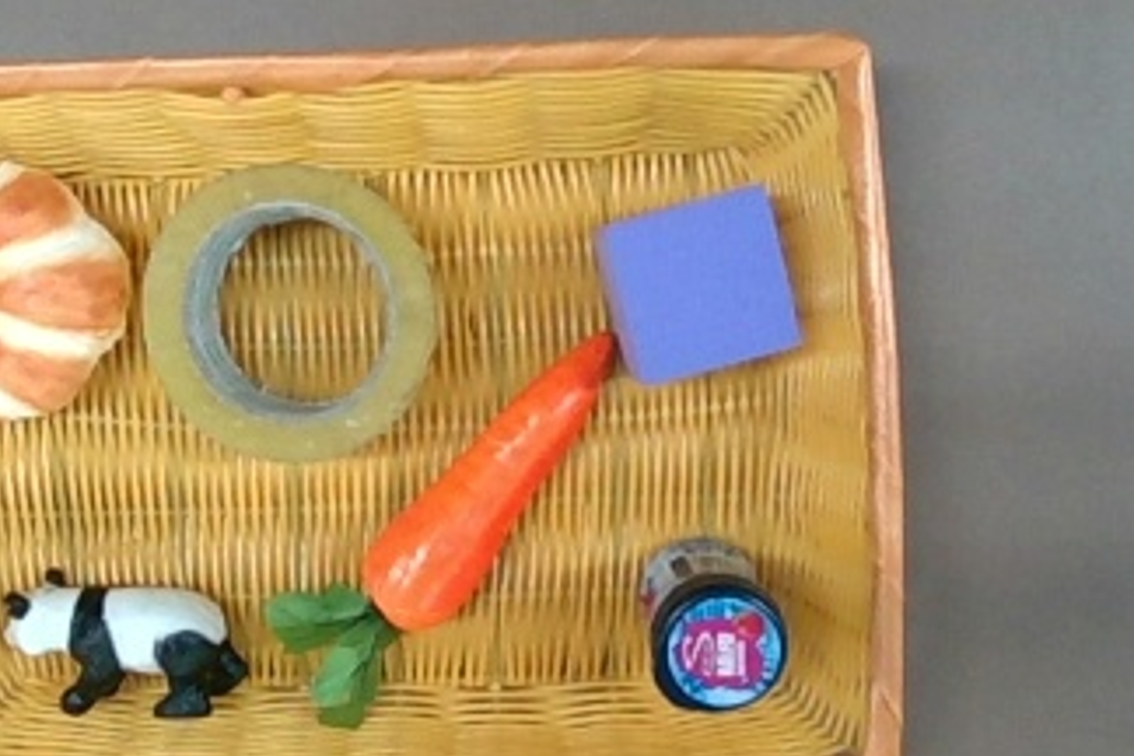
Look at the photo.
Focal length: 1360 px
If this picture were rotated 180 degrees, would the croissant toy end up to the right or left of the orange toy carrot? Right
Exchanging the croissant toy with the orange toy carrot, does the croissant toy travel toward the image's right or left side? Right
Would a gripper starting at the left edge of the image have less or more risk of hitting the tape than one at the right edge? More
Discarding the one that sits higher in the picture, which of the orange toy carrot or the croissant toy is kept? The orange toy carrot
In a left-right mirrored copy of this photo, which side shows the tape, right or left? Right
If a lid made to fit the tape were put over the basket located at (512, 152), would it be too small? Yes
